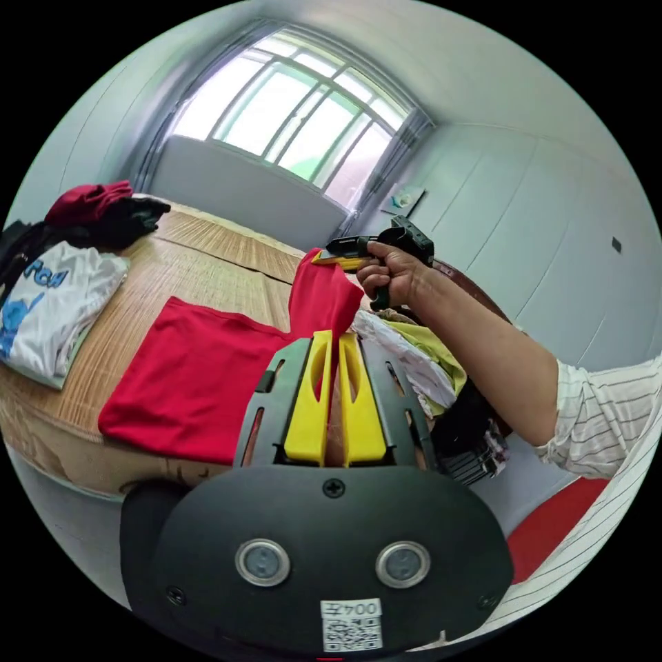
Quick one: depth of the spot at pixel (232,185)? The depth is 1.609 m.
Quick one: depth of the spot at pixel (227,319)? The depth is 0.444 m.
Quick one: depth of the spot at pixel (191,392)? The depth is 0.257 m.
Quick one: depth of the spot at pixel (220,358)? The depth is 0.350 m.
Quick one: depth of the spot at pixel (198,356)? The depth is 0.317 m.
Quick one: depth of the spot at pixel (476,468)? The depth is 0.726 m.
